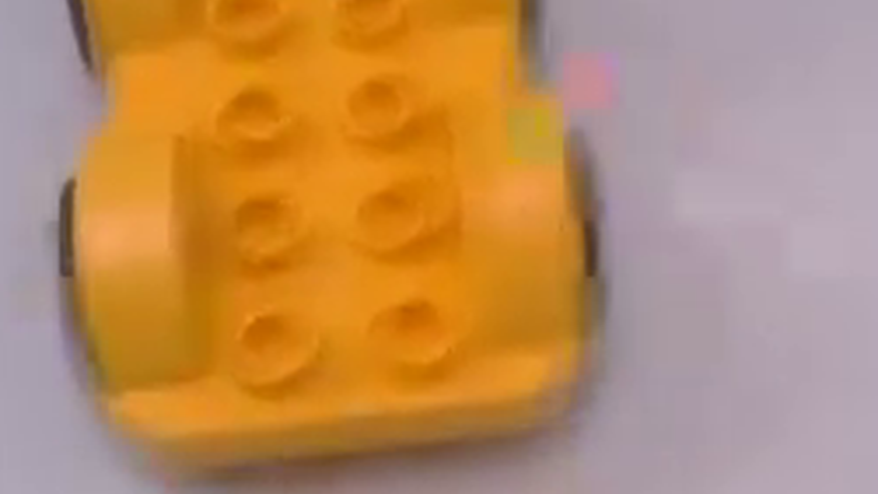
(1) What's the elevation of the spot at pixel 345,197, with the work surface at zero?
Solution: Its height is 22 millimeters.
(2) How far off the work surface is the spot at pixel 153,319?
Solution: Its height is 27 millimeters.
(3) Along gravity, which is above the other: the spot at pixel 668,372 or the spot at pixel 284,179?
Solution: The spot at pixel 284,179 is higher.
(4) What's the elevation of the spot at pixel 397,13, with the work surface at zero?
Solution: Its height is 25 millimeters.
